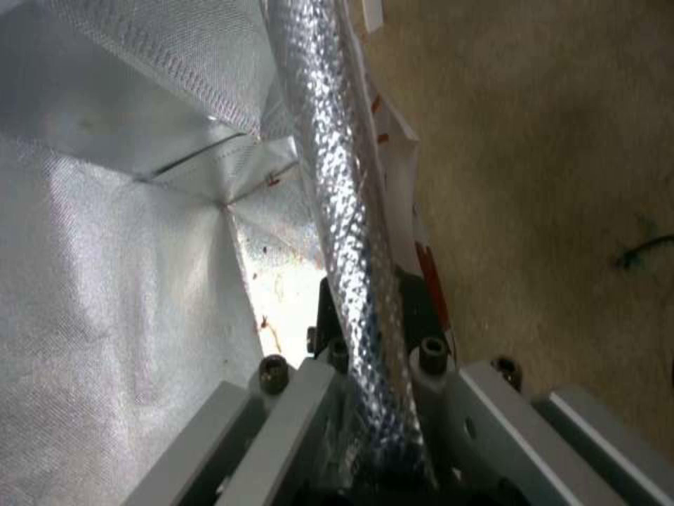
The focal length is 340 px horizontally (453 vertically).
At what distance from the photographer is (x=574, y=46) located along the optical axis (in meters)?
0.76

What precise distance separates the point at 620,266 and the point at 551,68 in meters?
0.37

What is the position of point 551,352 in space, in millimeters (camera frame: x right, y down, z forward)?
(365, 129, 586)

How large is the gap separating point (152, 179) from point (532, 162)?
712 millimetres

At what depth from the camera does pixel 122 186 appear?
9.40 inches

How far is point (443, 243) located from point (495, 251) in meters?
0.10

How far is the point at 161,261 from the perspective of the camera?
260mm

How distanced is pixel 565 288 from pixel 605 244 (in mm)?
96

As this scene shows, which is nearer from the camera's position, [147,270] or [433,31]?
[147,270]

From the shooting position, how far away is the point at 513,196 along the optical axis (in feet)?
2.28

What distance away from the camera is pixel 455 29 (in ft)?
2.90

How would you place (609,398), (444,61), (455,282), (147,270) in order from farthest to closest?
1. (444,61)
2. (455,282)
3. (609,398)
4. (147,270)

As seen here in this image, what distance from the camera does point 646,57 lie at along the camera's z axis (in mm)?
704

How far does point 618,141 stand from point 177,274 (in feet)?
2.65

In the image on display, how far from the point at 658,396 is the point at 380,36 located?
0.85 m

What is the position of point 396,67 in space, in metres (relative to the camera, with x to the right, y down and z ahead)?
(0.150, -0.373, 0.909)

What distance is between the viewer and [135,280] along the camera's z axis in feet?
0.79

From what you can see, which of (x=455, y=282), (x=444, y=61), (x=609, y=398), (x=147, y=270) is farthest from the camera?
(x=444, y=61)

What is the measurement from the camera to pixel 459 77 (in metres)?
0.83

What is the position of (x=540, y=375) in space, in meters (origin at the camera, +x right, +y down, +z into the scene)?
(0.342, 0.158, 0.580)

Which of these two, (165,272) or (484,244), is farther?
(484,244)

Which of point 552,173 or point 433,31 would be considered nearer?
point 552,173

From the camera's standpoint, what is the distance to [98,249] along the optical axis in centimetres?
21.9
